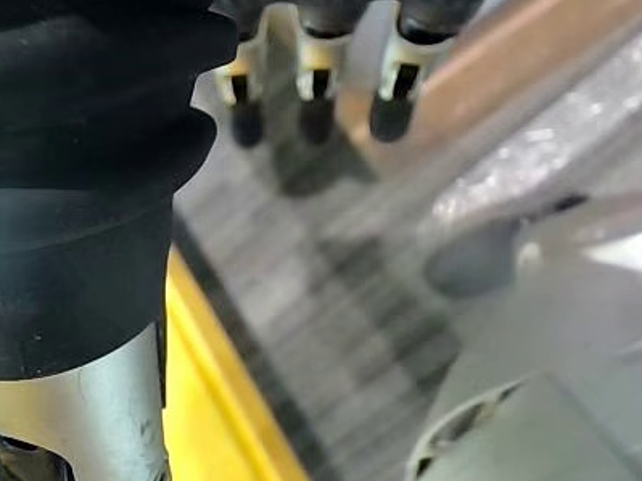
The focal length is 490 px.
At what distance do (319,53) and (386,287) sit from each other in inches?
17.89

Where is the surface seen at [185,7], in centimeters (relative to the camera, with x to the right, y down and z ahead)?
(-1.8, -3.1, 6.2)

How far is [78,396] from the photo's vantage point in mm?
76

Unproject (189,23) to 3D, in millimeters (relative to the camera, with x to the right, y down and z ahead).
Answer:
(-17, -29, 62)

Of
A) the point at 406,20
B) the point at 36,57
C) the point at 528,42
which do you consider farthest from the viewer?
the point at 528,42

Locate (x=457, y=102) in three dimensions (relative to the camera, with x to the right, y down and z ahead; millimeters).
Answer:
(142, -146, 527)

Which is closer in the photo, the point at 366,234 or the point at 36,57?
the point at 36,57

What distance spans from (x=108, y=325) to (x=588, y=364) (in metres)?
0.14

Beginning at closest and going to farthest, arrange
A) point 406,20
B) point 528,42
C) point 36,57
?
point 36,57 < point 406,20 < point 528,42

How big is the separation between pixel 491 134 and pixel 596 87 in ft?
0.34

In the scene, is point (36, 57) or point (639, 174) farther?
point (639, 174)

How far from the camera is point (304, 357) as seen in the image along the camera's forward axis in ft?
2.02

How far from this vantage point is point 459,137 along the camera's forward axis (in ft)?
1.84

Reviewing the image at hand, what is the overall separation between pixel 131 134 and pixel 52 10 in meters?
0.02

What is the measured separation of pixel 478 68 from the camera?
0.49 m

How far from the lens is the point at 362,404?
1.975 ft

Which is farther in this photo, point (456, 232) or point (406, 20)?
point (456, 232)

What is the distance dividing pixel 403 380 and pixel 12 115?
23.03 inches

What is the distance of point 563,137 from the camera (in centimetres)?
53.9

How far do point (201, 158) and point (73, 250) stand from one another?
2.3 cm

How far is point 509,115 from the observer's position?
1.798ft

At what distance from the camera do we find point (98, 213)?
5.8 centimetres

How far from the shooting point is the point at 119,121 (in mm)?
57
